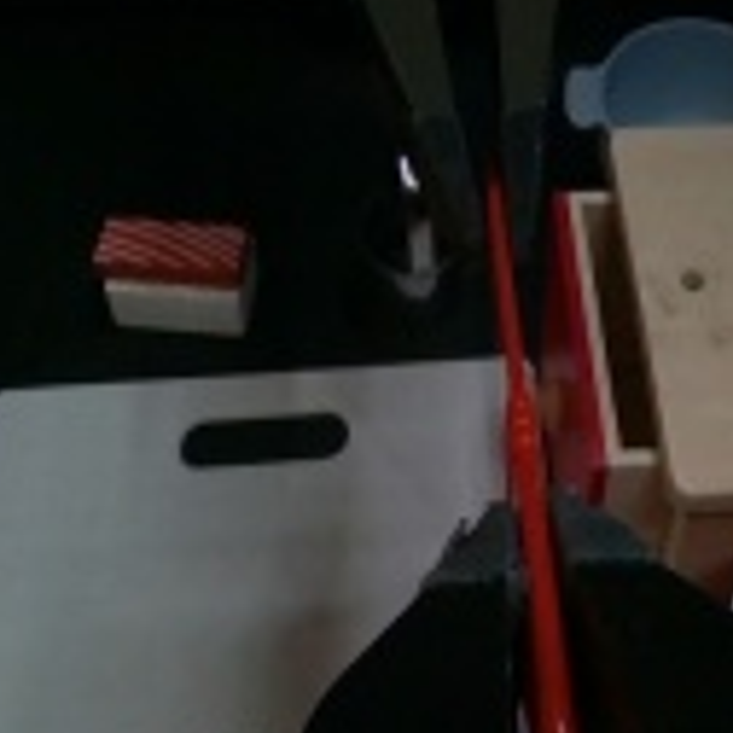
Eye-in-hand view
Question: Along the viewing direction, how far away is the surface at (37, 532) in millimeters?
Answer: 439mm.

Question: please estimate depth for the surface at (479, 107)
Report lengths in millimeters.
Answer: 574mm.

Question: How long would a straight line from the surface at (479, 107) to the surface at (573, 724) be in millimeters?
Answer: 503mm.

Question: Distance of the surface at (90, 125) relative to the surface at (49, 258) in millimeters?
Answer: 88mm.

